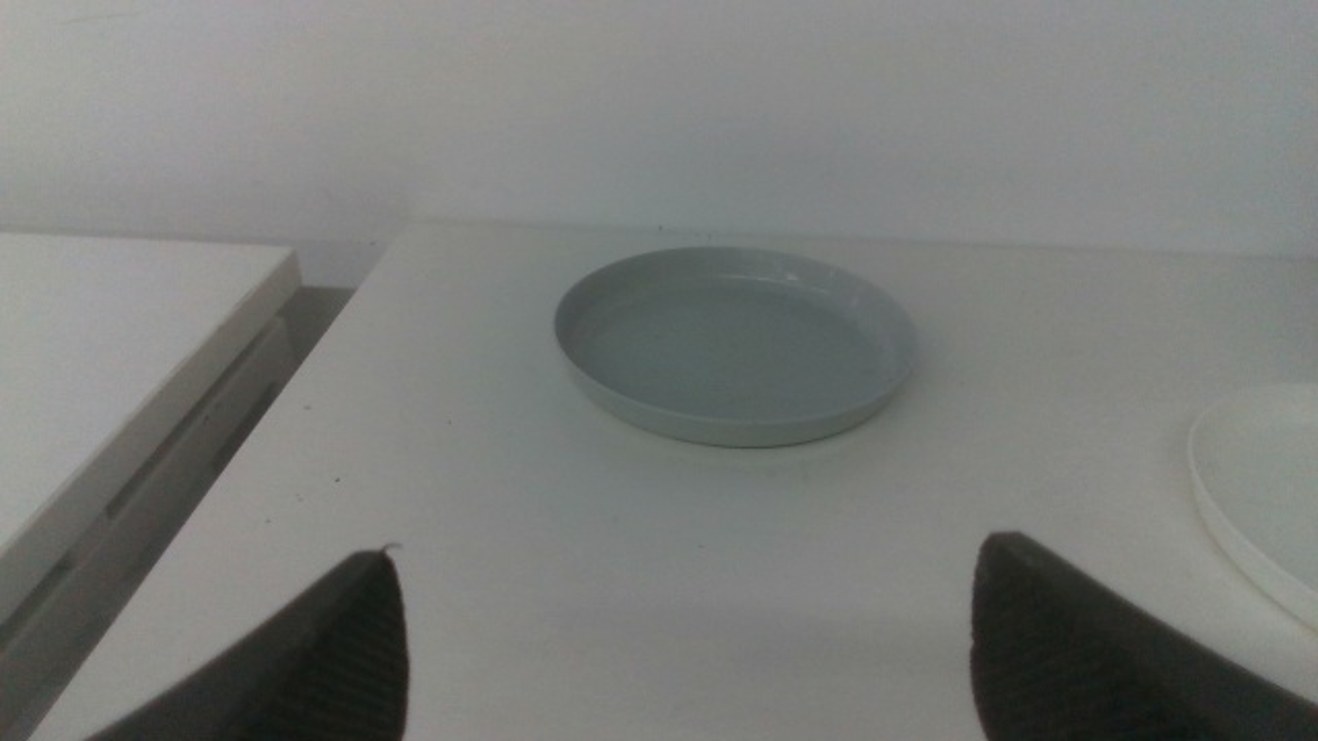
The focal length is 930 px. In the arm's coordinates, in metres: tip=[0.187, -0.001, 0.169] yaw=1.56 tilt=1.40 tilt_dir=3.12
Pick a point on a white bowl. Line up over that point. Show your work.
White bowl: pixel (1259, 490)
Going straight down, the gripper lands: below the picture
Offset right in the picture ≈ 0.257 m
Offset up in the picture ≈ 0.217 m
Picture right, in the arm's axes = (cos(yaw), sin(yaw)) = (cos(1.56), sin(1.56)) = (0.011, 1.000)
Picture up, in the arm's axes = (-sin(yaw), cos(yaw)) = (-1.000, 0.011)
Move = offset right * picture right + offset up * picture up = 0.257 * (0.011, 1.000) + 0.217 * (-1.000, 0.011) = (-0.214, 0.259) m
Target = tip + move = (0.187, -0.001) + (-0.214, 0.259) = (-0.027, 0.258) m
Distance to move = sqrt((-0.214)^2 + 0.259^2) = 0.336 m
Lined up to begin with (within 0.02 m)? 0.336 >= 0.02, so no
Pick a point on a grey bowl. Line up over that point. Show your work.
Grey bowl: pixel (736, 342)
Going straight down, the gripper lands: below the picture
Offset right in the picture ≈ 0.046 m
Offset up in the picture ≈ 0.335 m
Picture right, in the arm's axes = (cos(yaw), sin(yaw)) = (cos(1.56), sin(1.56)) = (0.011, 1.000)
Picture up, in the arm's axes = (-sin(yaw), cos(yaw)) = (-1.000, 0.011)
Move = offset right * picture right + offset up * picture up = 0.046 * (0.011, 1.000) + 0.335 * (-1.000, 0.011) = (-0.334, 0.050) m
Target = tip + move = (0.187, -0.001) + (-0.334, 0.050) = (-0.147, 0.049) m
Distance to move = sqrt((-0.334)^2 + 0.050^2) = 0.338 m
Lined up to begin with (within 0.02 m)? 0.338 >= 0.02, so no
